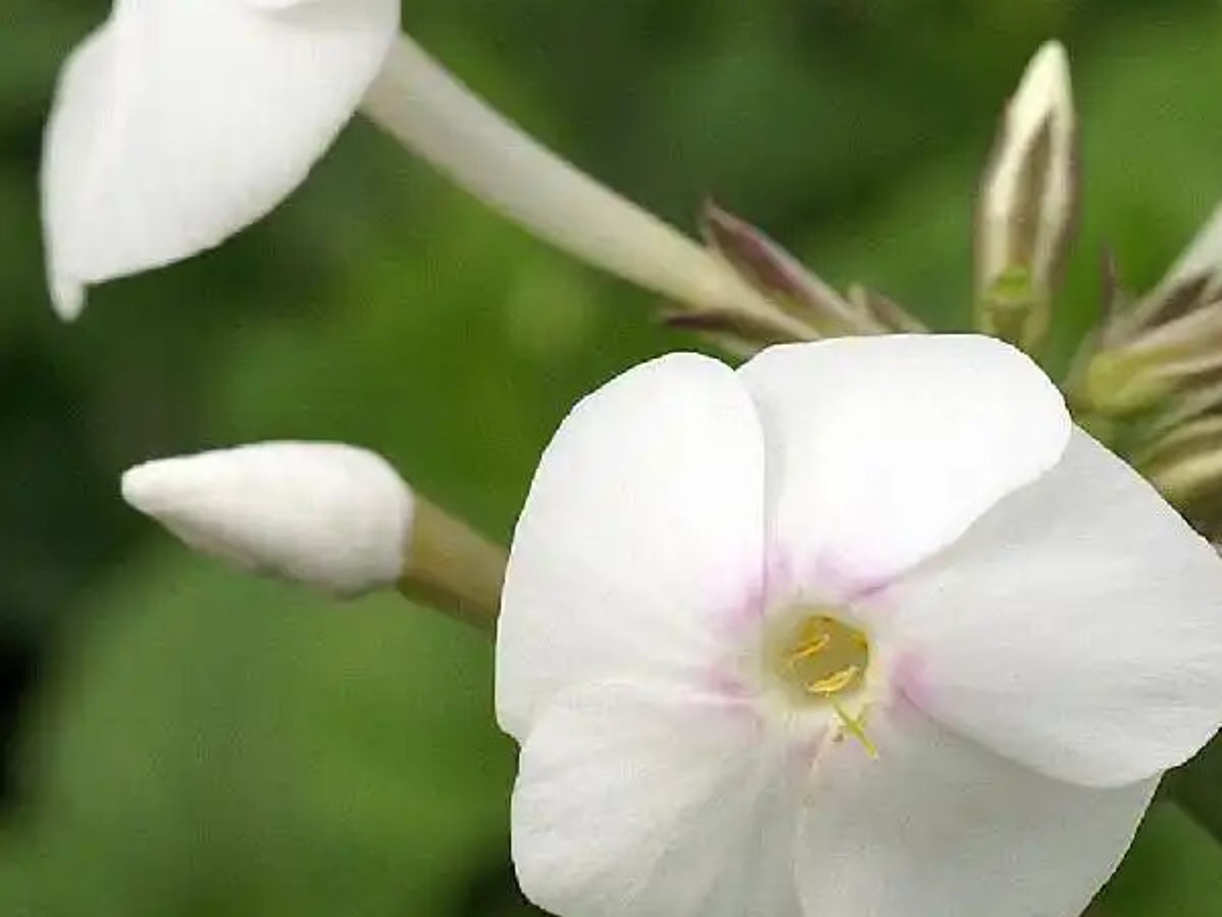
What's the distance from my viewpoint to the flower stem @ x=540, y=184? Give it in cm. Answer in a sentence.
Answer: Its depth is about 15.3 cm.
Tell me the distance from the camera to the unopened bud @ x=1029, y=202. Give it in cm. Answer in a sentence.
Answer: The depth is 15.1 cm.
Hey, how wide's the unopened bud @ x=1029, y=202? Give it in cm. Tell me briefly.
Answer: roughly 0.4 cm
The unopened bud @ x=1029, y=202, length end to end? Give it in cm. Tell me briefly.
Answer: Probably 1.0 cm.
